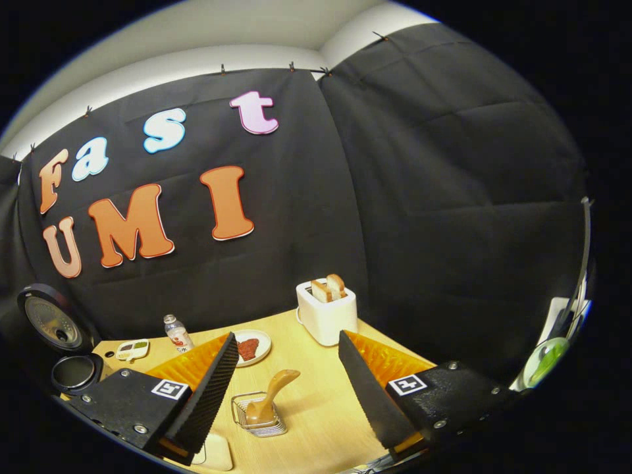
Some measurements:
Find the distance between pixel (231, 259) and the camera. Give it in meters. 0.730 meters.
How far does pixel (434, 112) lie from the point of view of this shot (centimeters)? 50.9 centimeters.
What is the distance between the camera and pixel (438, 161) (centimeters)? 57.5 centimeters.
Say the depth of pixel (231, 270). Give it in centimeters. 73.2 centimeters.
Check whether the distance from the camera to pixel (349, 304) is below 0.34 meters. No.
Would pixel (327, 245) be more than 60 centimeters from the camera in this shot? Yes.
